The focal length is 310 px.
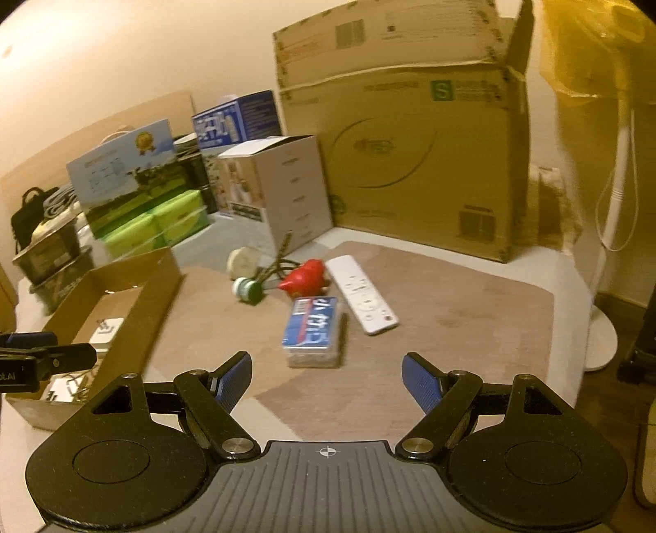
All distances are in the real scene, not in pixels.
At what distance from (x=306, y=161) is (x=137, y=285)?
39.5cm

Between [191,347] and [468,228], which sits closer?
[191,347]

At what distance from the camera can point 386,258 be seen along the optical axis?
45.6cm

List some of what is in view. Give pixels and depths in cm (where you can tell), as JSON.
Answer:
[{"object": "white fan stand", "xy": [603, 340]}, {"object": "cream round plug", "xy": [242, 262], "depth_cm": 45.8}, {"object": "blue label", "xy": [314, 330], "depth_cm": 31.1}, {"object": "red round toy", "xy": [305, 279], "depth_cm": 38.1}, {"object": "small green-capped jar", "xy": [246, 288], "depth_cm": 40.6}, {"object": "shallow cardboard tray", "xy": [160, 287], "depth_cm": 42.9}]

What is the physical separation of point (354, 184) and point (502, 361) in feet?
1.178

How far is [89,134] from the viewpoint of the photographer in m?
1.164

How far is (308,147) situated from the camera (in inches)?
18.74

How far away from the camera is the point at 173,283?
0.478 metres

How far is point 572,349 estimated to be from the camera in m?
0.255

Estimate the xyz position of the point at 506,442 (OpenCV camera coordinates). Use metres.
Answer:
(0.039, 0.035, 0.052)

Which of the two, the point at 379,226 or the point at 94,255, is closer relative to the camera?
the point at 379,226

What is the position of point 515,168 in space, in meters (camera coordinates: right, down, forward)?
(0.246, -0.150, 0.327)

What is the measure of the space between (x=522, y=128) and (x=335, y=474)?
49.6cm

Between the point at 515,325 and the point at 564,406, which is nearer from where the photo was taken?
the point at 564,406

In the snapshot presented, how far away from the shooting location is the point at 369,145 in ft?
1.403

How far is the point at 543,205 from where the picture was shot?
0.510 m

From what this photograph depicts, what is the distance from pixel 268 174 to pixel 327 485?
1.481ft

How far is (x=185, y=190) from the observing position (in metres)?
0.693
